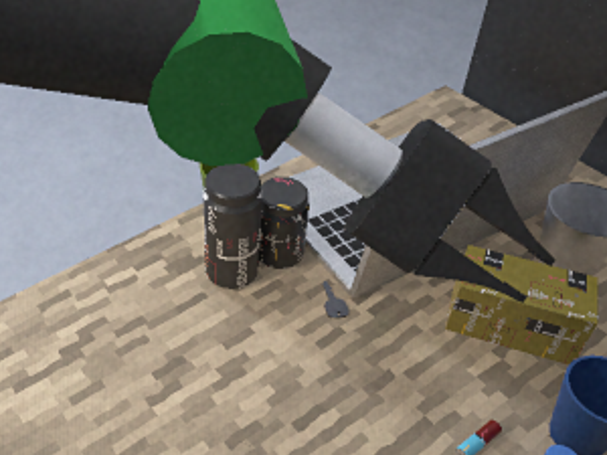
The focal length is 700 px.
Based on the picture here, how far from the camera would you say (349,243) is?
86.1 cm

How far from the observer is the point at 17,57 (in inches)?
14.75

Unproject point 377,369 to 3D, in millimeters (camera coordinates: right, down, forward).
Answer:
(74, 147, 751)

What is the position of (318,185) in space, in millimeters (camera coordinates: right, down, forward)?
(18, -56, 936)

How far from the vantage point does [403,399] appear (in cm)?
72.8

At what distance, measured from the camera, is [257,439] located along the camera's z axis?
67.8 centimetres

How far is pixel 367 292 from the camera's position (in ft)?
2.696

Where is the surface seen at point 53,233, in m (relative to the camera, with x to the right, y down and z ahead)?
(-0.626, 0.016, 1.691)

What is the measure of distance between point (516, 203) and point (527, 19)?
0.352 m

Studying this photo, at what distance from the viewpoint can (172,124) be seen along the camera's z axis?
45.8cm

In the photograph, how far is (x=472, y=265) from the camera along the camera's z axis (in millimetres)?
524

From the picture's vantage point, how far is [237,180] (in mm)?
728

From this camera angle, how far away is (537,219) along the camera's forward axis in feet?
3.082

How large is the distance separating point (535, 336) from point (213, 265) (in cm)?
34.4
